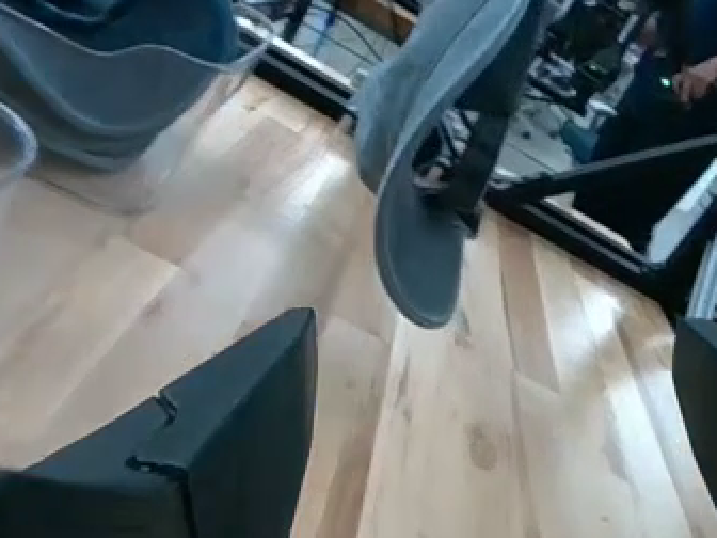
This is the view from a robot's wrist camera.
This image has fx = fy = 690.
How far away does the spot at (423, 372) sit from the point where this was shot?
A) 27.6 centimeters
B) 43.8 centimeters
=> B)
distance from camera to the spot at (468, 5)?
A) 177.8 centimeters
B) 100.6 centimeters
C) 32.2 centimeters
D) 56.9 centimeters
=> C)
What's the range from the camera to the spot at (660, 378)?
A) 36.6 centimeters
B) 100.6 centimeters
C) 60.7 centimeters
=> C)
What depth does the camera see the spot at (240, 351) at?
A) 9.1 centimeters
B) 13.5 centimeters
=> A)
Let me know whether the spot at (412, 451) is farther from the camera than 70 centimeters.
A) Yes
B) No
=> B)
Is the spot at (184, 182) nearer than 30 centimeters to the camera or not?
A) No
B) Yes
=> A)
